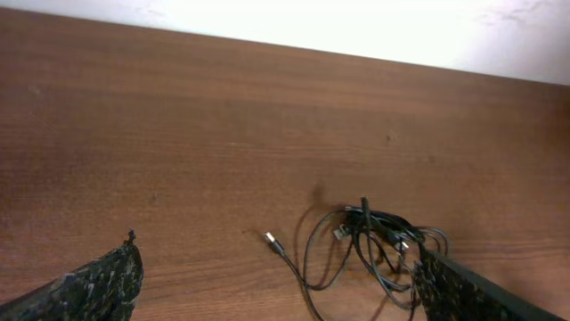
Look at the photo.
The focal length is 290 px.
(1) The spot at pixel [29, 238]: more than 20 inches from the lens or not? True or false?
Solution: false
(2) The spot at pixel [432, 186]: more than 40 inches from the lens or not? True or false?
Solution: false
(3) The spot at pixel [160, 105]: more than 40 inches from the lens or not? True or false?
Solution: false
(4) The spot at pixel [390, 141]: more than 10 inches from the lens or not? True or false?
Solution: true
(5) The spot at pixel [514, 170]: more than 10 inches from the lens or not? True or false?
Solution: true
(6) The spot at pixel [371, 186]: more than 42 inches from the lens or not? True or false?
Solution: false
